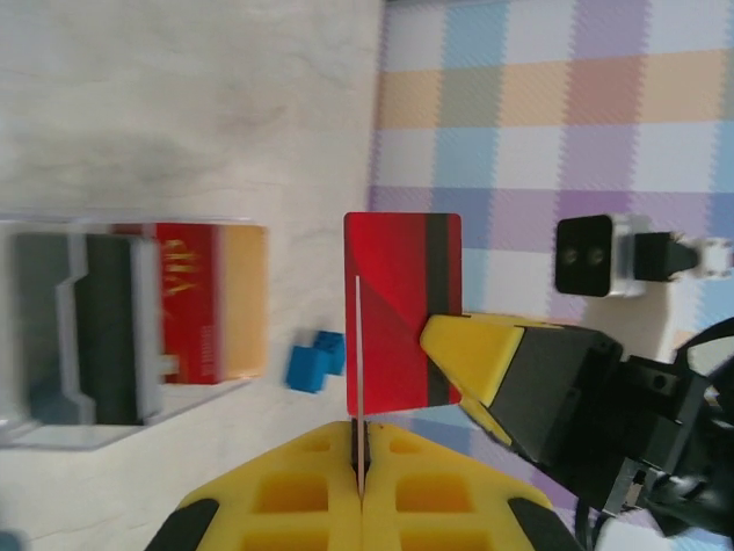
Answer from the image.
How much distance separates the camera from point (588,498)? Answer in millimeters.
179mm

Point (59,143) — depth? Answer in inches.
8.6in

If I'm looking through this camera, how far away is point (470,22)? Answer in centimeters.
66.7cm

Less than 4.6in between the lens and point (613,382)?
no

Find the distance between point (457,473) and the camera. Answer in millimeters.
69mm

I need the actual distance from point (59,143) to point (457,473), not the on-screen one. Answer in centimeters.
24.0cm

